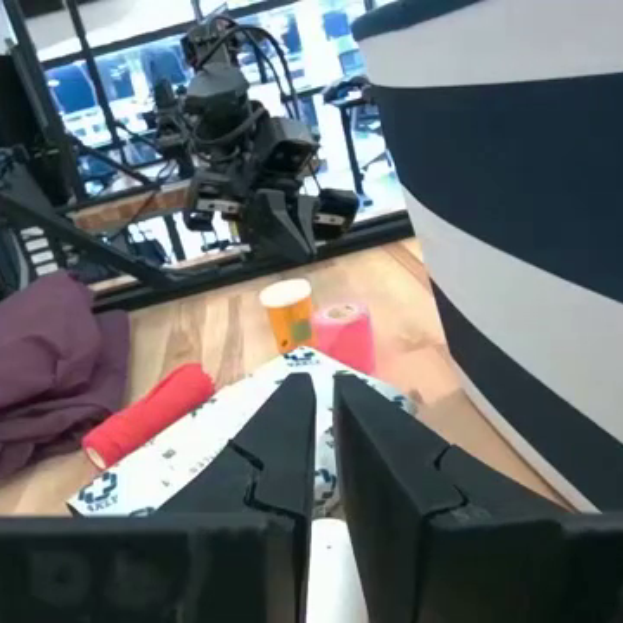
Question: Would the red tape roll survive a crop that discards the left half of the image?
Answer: no

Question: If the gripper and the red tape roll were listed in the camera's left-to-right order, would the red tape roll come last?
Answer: no

